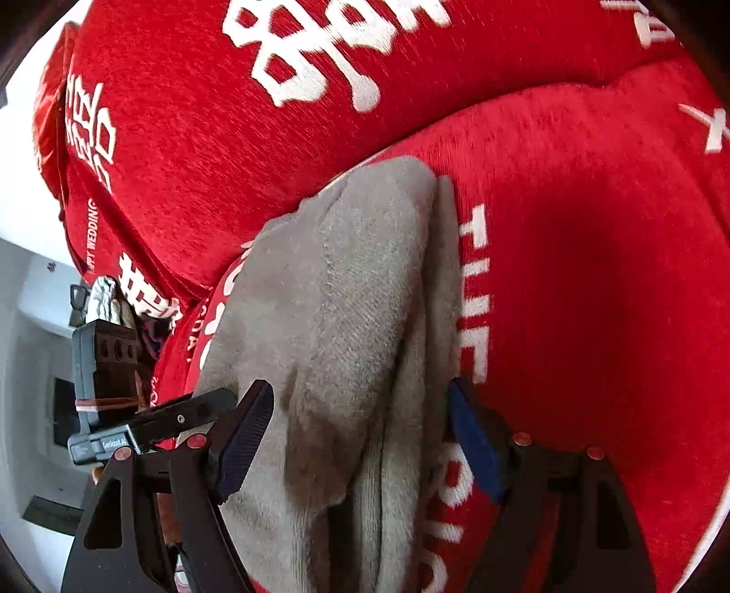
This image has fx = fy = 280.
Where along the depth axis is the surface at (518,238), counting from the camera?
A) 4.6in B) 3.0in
A
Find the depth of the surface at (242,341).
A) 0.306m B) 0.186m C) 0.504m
B
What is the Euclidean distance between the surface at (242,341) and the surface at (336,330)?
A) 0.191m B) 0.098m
B
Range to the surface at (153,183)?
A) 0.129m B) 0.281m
B
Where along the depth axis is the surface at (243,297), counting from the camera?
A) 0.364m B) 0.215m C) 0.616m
B
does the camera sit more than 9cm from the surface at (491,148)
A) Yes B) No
A
